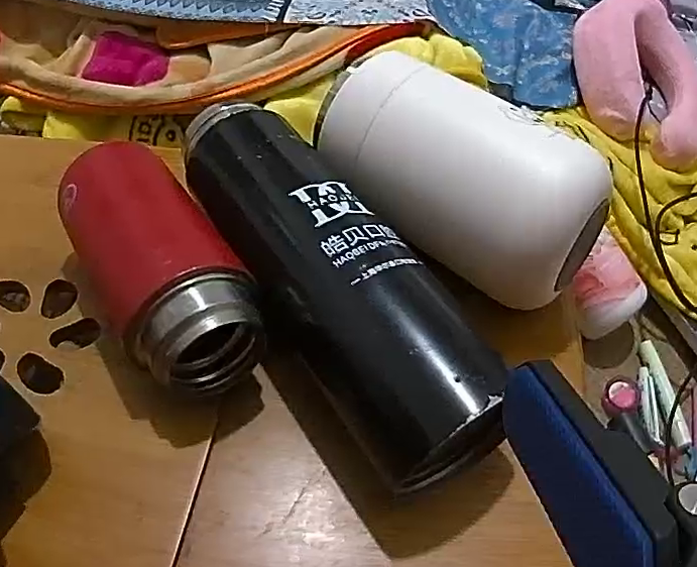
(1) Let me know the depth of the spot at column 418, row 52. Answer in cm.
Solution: Somewhere near 52.1 centimeters.
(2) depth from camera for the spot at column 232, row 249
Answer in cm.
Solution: Close to 26.9 centimeters.
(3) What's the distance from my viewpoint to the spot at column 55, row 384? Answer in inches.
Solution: 10.0 inches or so.
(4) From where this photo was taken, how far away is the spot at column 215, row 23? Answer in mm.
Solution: Depth: 555 millimeters.
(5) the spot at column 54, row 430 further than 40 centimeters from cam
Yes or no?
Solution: No.
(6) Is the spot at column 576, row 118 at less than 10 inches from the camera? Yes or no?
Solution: No.
